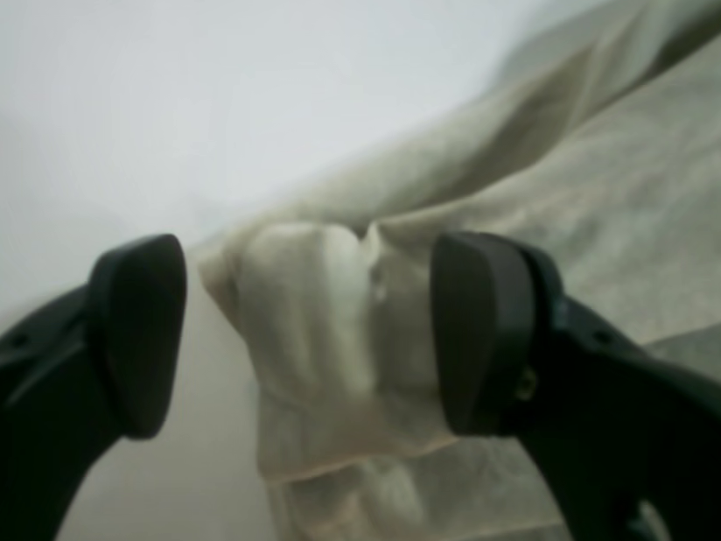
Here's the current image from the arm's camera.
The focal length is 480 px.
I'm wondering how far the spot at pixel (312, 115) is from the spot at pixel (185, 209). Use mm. 51 mm
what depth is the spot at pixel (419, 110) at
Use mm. 143 mm
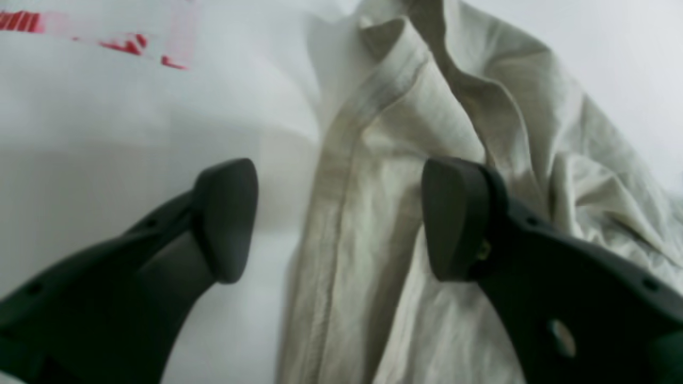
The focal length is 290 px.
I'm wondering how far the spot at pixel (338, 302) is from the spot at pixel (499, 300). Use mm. 74 mm
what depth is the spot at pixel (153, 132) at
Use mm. 117 mm
